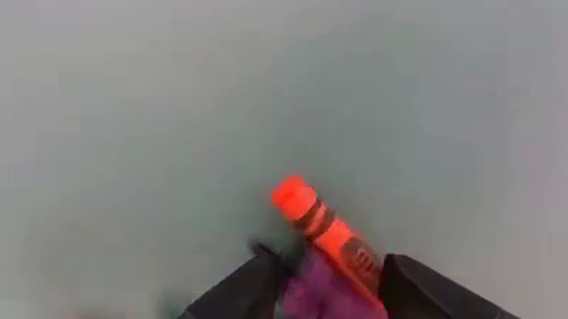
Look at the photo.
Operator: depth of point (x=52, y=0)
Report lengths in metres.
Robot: 0.090 m
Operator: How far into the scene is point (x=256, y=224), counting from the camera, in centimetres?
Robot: 10.0 cm
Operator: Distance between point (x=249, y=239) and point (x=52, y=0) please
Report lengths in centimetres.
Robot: 6.2 cm
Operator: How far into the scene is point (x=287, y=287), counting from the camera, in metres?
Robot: 0.104 m
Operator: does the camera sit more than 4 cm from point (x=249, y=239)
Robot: yes
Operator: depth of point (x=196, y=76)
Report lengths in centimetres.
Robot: 9.3 cm
